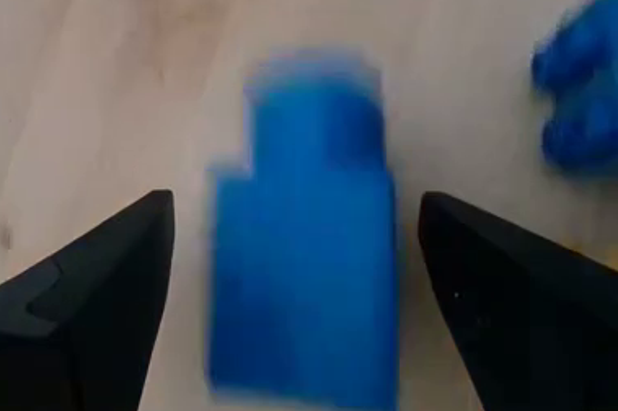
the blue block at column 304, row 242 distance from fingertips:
1.5 cm.
